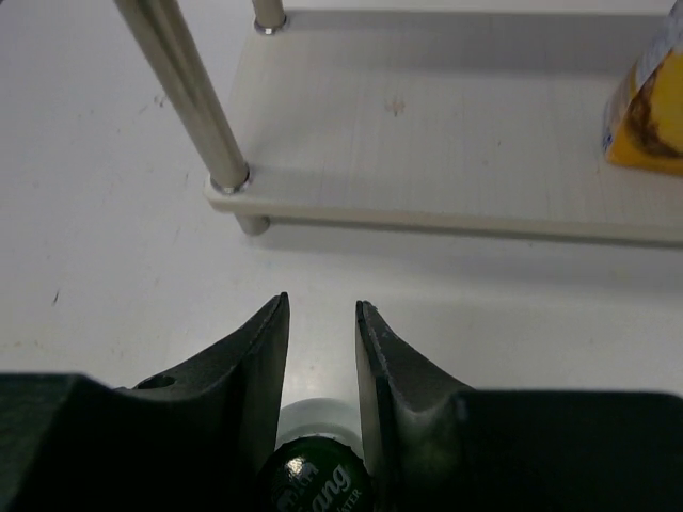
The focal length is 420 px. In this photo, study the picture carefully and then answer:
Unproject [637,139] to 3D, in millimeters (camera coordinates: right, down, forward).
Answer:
(183, -74, 254)

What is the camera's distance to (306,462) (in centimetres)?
10.7

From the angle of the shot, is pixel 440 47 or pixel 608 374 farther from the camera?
pixel 440 47

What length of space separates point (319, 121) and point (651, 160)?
22.0 cm

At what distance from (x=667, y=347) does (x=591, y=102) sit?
0.597 feet

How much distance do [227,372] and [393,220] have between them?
0.214 m

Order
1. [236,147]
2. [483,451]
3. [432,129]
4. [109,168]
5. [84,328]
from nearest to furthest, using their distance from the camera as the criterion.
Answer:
[483,451], [236,147], [432,129], [84,328], [109,168]

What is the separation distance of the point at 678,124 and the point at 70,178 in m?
0.465

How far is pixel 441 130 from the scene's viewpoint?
0.978 feet

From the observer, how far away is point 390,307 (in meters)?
0.315

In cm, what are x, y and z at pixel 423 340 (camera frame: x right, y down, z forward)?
(6.0, 6.0, 30.3)

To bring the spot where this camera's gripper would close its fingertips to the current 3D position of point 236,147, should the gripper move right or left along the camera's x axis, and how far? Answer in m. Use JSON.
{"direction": "left", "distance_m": 0.060}

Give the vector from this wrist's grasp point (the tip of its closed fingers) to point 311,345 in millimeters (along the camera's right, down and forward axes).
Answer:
(-15, 46, 158)

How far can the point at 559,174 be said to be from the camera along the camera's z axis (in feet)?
0.910

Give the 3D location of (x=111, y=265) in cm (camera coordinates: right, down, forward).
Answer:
(-19.0, 0.5, 34.4)

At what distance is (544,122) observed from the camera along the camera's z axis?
0.296 m

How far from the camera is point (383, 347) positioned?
9.7cm

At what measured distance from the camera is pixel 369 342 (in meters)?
0.101

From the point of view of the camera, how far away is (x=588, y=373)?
28.7 centimetres

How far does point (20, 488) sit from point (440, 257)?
0.316 meters

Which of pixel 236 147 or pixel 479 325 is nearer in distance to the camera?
pixel 236 147

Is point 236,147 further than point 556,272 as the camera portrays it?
No

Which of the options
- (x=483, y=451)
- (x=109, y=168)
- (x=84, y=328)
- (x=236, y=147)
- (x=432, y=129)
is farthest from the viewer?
(x=109, y=168)

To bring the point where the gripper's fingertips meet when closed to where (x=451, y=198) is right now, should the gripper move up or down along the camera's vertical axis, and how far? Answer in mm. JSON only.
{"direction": "up", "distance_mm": 57}

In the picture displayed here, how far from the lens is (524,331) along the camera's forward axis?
0.989ft

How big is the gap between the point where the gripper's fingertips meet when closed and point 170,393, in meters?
0.085

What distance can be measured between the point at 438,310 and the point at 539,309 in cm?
7.4
